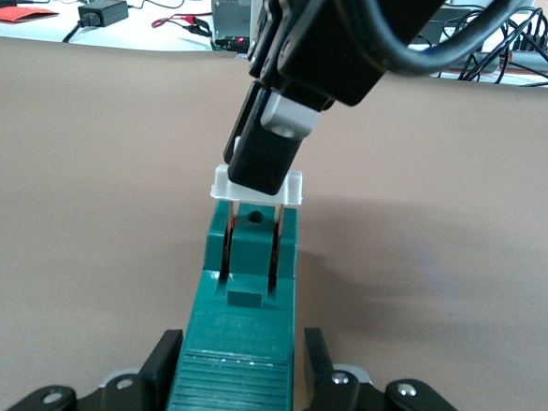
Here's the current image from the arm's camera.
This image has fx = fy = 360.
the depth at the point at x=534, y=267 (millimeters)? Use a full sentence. In camera coordinates, the point at x=534, y=267 has a depth of 225 millimeters.
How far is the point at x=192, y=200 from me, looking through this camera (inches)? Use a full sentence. Along the camera's viewing axis, the point at x=192, y=200 is 9.9 inches out.
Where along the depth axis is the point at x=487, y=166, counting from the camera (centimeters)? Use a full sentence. Looking through the camera, the point at x=487, y=166 is about 32.5 centimeters away.
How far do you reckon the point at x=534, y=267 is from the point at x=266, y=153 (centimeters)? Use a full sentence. The segment joining the point at x=534, y=267 and the point at x=266, y=153 has a length of 19.7 centimeters.
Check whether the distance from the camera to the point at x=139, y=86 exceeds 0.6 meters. no
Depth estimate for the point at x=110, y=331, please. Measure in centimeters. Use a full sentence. In this image, the depth of the point at x=110, y=331 is roughly 16.7 centimeters.
